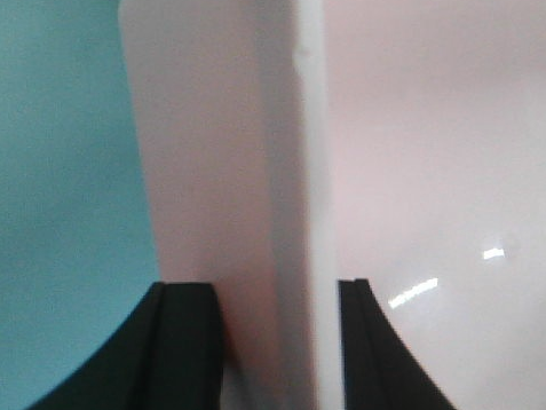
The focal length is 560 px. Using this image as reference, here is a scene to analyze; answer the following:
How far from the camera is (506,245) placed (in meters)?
0.252

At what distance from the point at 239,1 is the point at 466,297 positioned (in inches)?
7.58

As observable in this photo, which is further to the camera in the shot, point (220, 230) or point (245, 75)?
point (220, 230)

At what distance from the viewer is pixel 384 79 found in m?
0.213

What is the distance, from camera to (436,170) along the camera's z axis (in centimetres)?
22.9

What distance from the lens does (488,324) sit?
9.14 inches

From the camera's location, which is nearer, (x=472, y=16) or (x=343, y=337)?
(x=343, y=337)

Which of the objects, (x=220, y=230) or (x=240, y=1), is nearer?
(x=240, y=1)

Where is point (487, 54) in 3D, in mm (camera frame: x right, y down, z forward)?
(87, -61, 231)

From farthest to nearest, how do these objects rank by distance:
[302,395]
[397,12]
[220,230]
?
[397,12]
[220,230]
[302,395]

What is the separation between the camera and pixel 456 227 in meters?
0.238

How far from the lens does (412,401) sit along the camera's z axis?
7.2 centimetres

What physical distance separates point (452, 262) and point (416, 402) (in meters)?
0.177

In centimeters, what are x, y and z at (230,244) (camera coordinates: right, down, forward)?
(-0.8, 0.7, 10.2)

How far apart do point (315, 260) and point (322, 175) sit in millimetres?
11

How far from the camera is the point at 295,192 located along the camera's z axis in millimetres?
74

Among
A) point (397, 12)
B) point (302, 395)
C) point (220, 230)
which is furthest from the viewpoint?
point (397, 12)

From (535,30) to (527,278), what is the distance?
0.105 m

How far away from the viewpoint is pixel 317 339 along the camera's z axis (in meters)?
0.073

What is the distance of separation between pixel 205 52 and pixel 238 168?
0.076 feet

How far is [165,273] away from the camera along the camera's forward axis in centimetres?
15.6

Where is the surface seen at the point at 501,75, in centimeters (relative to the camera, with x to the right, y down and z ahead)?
(9.4, -5.4, 23.4)

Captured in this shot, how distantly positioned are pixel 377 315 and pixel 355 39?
0.139m
